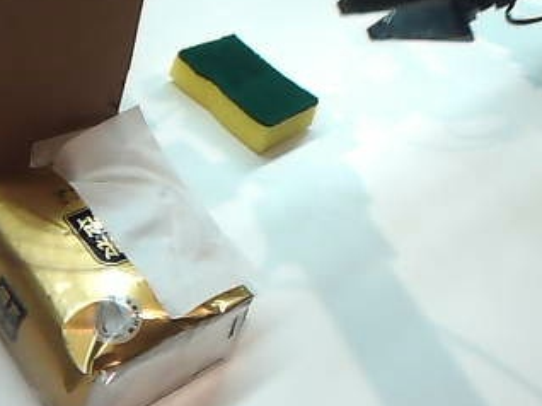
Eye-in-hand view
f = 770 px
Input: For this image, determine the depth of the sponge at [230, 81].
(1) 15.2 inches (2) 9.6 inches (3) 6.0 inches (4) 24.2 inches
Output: (4)
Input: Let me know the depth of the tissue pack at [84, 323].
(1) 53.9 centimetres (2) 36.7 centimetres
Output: (2)
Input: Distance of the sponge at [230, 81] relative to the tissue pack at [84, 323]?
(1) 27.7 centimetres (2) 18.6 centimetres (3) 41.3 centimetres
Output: (1)
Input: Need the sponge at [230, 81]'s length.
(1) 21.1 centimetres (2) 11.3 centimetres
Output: (2)
